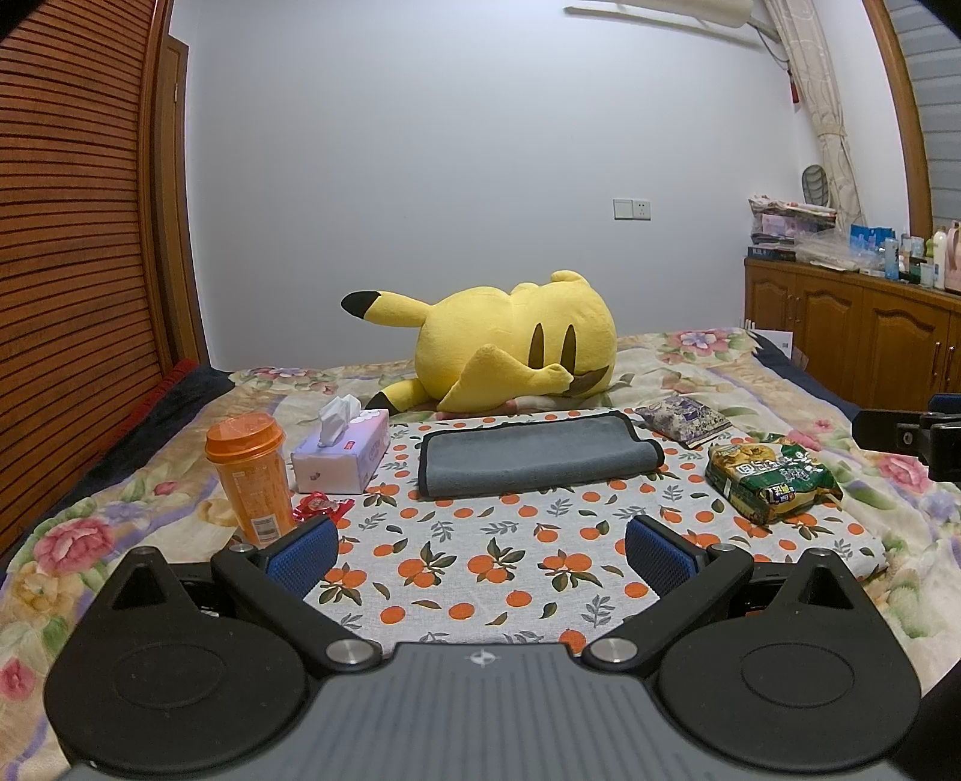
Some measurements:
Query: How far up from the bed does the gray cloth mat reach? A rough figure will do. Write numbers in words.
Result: One inch.
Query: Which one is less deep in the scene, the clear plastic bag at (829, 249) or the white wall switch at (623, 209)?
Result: The clear plastic bag.
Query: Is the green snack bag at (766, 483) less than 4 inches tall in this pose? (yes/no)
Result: Yes.
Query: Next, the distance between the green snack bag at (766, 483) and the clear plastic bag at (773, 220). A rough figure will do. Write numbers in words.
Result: Sixty-nine inches.
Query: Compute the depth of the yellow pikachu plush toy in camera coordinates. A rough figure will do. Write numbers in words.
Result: Twenty-eight inches.
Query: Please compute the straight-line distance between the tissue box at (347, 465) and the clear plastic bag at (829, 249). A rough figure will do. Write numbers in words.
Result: Sixty-nine inches.
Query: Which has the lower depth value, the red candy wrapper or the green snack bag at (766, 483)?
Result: The green snack bag.
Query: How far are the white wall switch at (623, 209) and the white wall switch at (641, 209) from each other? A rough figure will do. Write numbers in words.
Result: Three inches.
